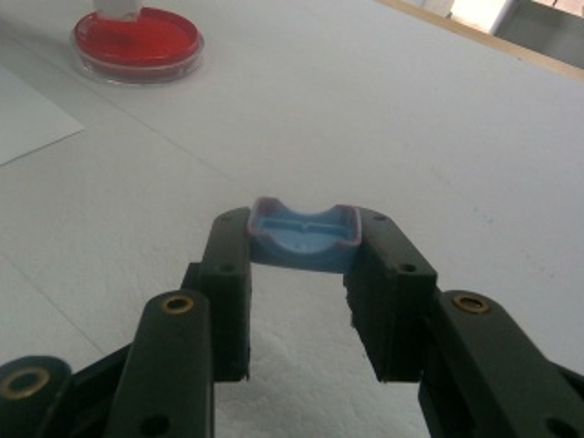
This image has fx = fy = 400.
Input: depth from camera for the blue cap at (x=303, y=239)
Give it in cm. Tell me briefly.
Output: The camera sees the blue cap at (x=303, y=239) at a depth of 8.1 centimetres.
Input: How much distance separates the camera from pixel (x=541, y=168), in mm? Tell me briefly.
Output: Relative to the camera, pixel (x=541, y=168) sits at a depth of 244 millimetres.
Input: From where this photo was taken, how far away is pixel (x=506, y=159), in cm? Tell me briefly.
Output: The distance from the camera to pixel (x=506, y=159) is 24.3 centimetres.
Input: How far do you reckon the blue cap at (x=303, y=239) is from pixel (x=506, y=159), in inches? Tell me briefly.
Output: Measured point to point, the blue cap at (x=303, y=239) and pixel (x=506, y=159) are 8.2 inches apart.
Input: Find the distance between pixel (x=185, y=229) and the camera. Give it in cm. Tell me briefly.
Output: The camera sees pixel (x=185, y=229) at a depth of 16.3 centimetres.
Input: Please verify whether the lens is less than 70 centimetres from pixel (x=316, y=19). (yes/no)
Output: Yes
